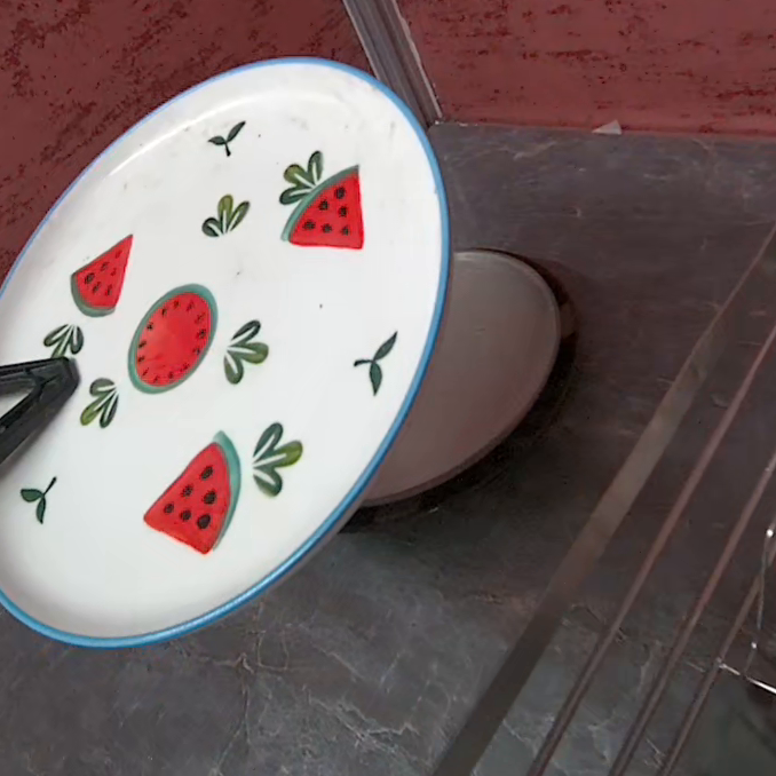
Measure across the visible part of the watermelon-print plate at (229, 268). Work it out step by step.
Physical size ~ 19.9 cm
Edge pixels: (44, 632), (361, 74)
Size in the image = sqrt((361 - 44)**2 + (632 - 74)**2) = 642 px
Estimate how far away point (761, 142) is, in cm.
52.9
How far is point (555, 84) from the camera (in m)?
0.679
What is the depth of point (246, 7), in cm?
71.8
